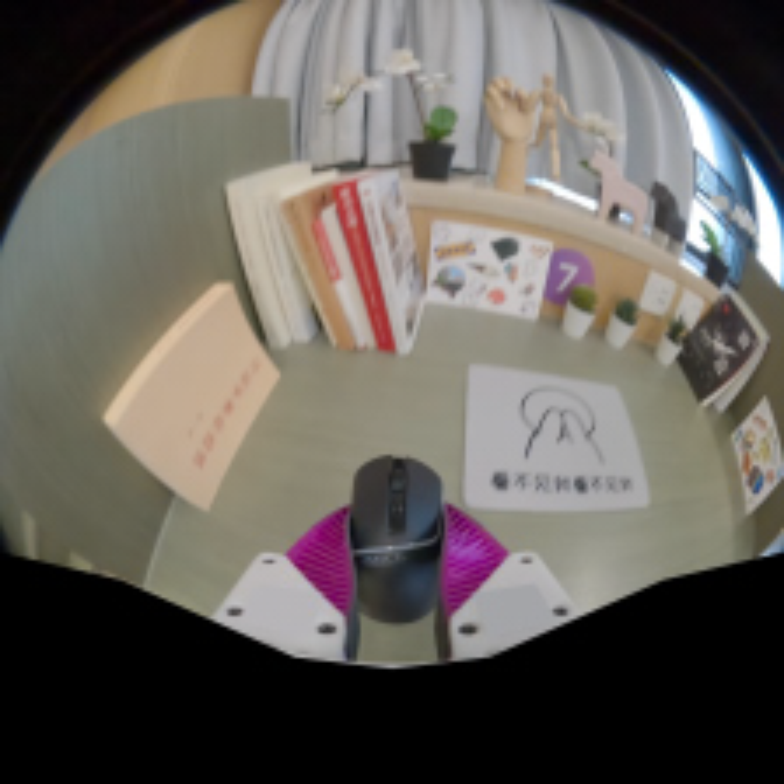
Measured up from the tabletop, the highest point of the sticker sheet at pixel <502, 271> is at 13.4 cm.
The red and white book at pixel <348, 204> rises 22.7 cm from the tabletop.
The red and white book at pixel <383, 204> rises 22.8 cm from the tabletop.
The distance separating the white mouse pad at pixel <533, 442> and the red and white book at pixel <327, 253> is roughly 33.0 cm.
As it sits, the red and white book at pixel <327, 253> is 18.1 cm tall.
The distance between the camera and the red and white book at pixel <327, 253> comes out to 33.5 cm.
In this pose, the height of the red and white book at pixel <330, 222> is 19.7 cm.
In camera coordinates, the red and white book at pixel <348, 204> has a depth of 28.8 cm.
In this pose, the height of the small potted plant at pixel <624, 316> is 9.0 cm.
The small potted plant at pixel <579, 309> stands 8.4 cm high.
